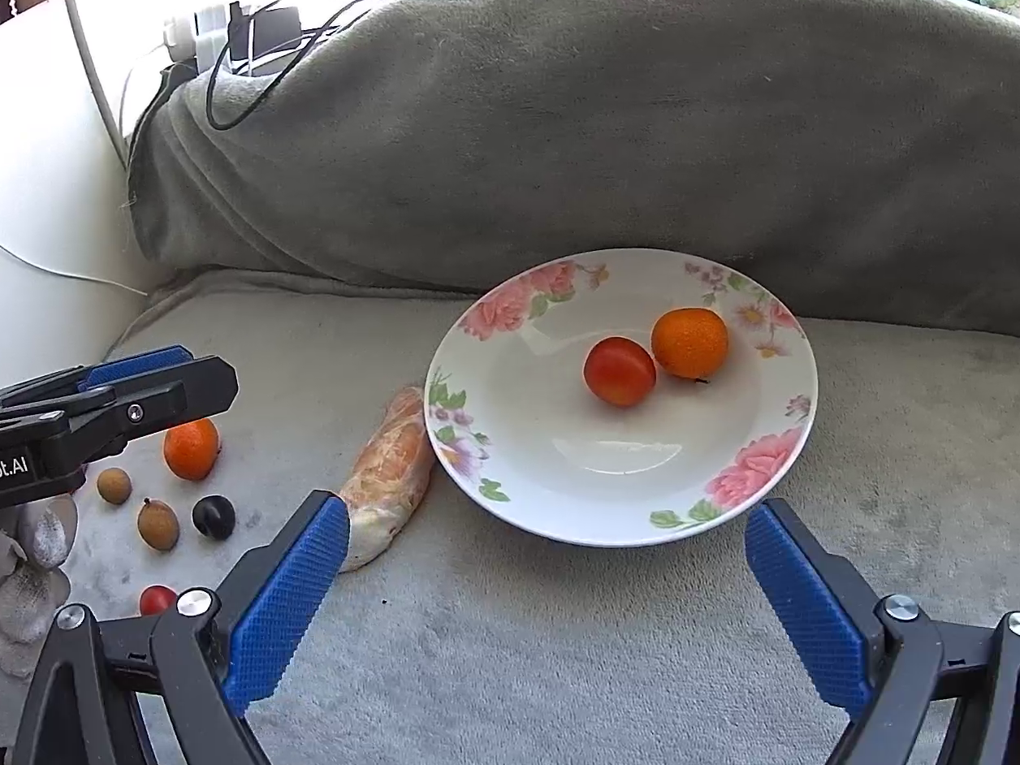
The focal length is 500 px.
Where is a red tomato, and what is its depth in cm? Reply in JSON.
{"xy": [619, 369], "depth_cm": 22.0}
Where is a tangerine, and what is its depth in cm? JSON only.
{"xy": [691, 339], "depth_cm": 22.1}
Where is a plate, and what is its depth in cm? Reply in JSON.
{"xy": [569, 468], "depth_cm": 21.2}
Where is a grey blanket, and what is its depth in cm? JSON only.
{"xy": [889, 152], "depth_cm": 18.2}
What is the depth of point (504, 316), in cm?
26.8
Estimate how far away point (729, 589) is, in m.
0.166
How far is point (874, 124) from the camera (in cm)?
17.7
